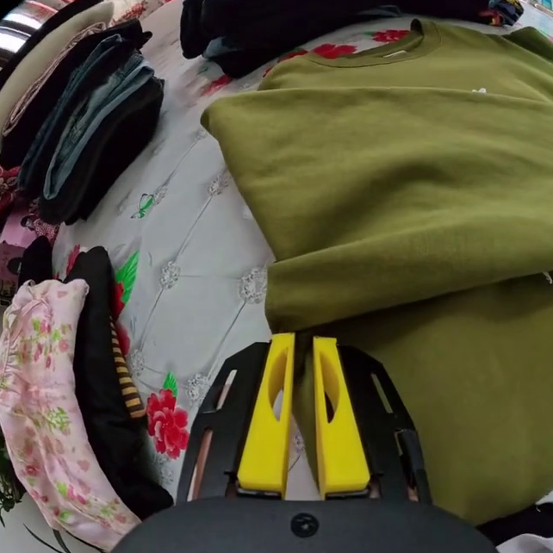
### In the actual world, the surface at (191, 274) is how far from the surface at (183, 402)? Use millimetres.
It's about 155 mm.

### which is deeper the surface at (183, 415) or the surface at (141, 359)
Looks like the surface at (141, 359).

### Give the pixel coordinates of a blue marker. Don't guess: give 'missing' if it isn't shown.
missing

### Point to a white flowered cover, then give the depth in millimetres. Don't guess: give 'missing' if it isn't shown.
(189, 261), 304 mm

